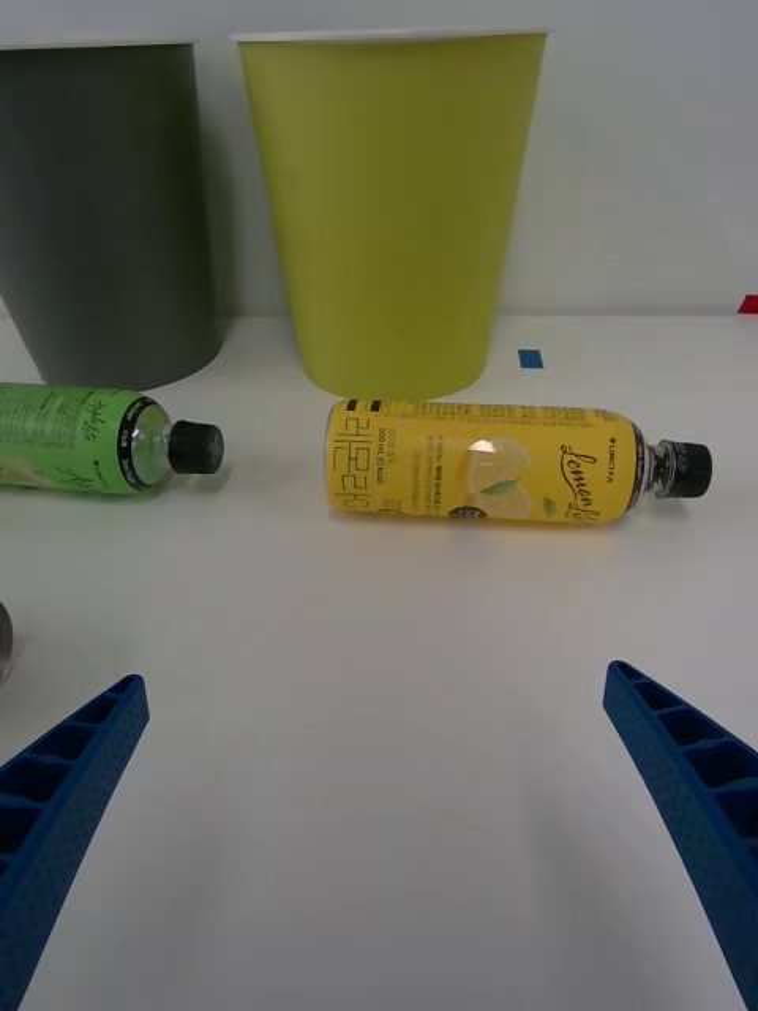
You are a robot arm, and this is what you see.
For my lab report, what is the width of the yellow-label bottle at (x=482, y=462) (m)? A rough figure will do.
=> I'd put it at 0.06 m.
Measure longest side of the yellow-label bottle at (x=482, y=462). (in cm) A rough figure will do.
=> I'd guess 21 cm.
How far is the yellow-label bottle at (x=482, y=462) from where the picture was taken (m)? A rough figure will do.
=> 0.32 m, roughly.
